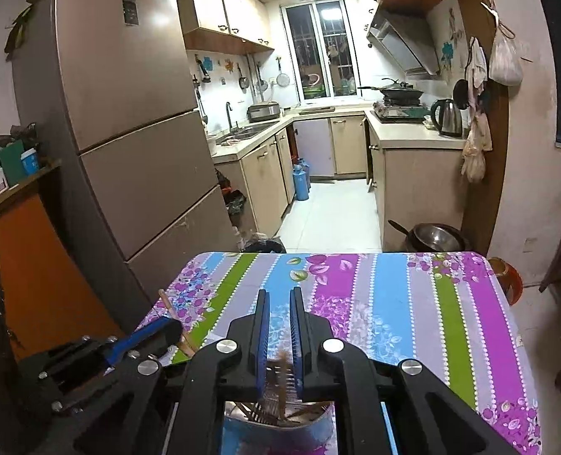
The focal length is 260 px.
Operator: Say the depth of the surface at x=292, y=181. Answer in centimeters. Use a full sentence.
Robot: Along the camera's viewing axis, the surface at x=292, y=181 is 254.8 centimeters out.
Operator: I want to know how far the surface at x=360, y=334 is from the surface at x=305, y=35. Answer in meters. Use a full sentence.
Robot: The surface at x=305, y=35 lies at a distance from the surface at x=360, y=334 of about 3.349 meters.
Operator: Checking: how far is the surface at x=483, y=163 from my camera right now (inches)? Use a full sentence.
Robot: The surface at x=483, y=163 is at a depth of 35.6 inches.
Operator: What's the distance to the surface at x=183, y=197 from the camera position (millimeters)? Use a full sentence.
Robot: The surface at x=183, y=197 is at a depth of 911 millimeters.
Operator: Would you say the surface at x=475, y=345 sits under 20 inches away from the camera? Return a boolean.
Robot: true
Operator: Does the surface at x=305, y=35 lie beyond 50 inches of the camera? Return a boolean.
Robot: true
